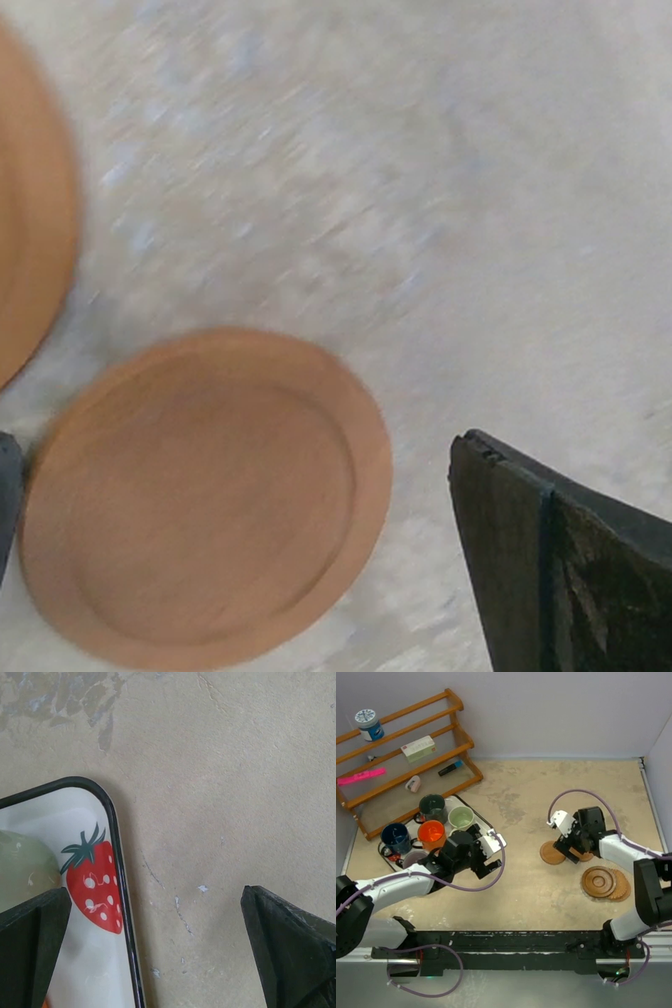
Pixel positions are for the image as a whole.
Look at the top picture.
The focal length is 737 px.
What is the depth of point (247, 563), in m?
0.180
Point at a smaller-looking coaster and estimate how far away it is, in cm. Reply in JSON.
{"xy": [204, 493], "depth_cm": 16.8}
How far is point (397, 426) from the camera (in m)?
0.186
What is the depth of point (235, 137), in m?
0.145
